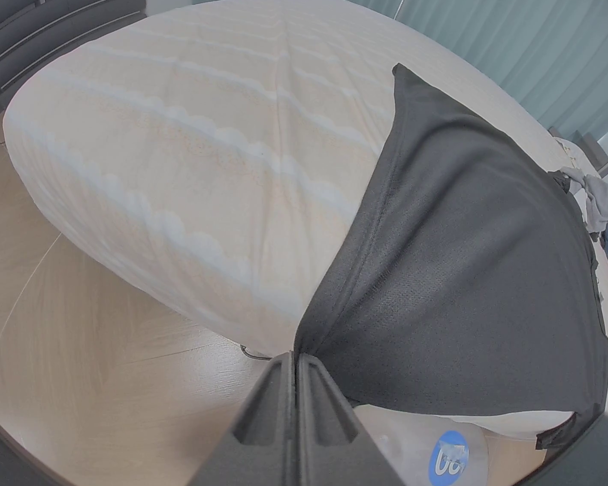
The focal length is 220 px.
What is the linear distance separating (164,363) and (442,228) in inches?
21.57

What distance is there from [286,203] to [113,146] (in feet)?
0.455

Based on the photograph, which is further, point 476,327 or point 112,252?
point 112,252

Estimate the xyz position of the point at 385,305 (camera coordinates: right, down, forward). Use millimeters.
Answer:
(48, 36, 122)

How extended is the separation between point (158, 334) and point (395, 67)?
697 mm

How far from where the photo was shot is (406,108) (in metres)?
0.213

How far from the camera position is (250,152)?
14.5cm

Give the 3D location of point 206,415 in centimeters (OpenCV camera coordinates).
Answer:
(-20.5, 37.1, 37.4)

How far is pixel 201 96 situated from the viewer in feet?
0.527

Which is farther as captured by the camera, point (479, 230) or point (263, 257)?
point (479, 230)

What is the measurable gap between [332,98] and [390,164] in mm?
99

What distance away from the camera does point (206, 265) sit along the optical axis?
11.8cm

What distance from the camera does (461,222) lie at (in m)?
0.151

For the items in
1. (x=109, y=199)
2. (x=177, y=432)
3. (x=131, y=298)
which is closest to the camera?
(x=109, y=199)

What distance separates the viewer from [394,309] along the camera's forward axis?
122 mm

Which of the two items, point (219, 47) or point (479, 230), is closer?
point (479, 230)

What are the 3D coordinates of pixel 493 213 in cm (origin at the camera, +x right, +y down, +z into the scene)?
(16.7, -2.6, 16.1)

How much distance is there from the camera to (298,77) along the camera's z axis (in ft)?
0.678

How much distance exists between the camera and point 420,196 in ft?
0.489

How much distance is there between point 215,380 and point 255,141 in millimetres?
482

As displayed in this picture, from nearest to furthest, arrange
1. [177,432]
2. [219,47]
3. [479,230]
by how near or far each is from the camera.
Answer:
1. [479,230]
2. [219,47]
3. [177,432]

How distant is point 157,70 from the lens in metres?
0.169

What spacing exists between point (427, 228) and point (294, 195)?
95 millimetres
